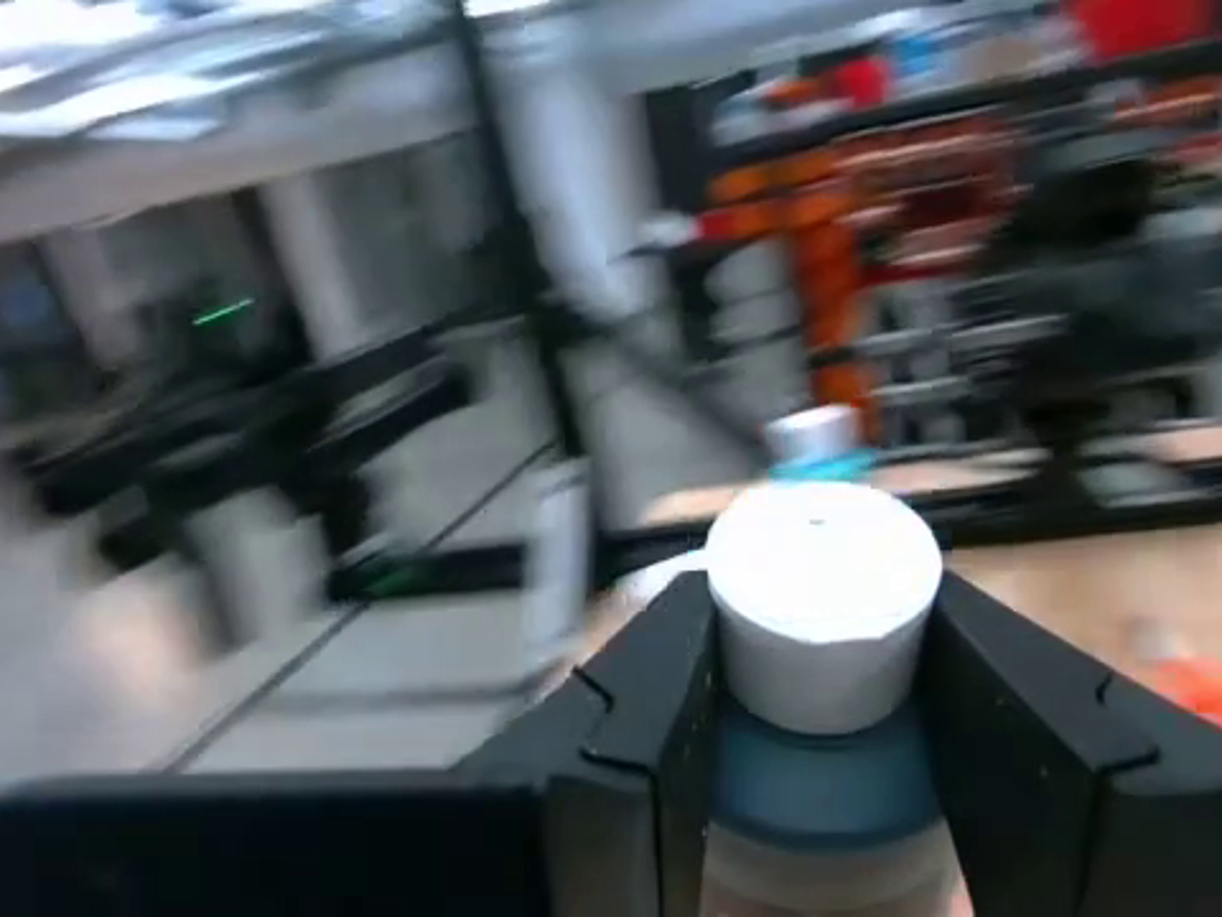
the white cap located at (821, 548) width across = 23 mm.
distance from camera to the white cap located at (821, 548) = 97 mm.
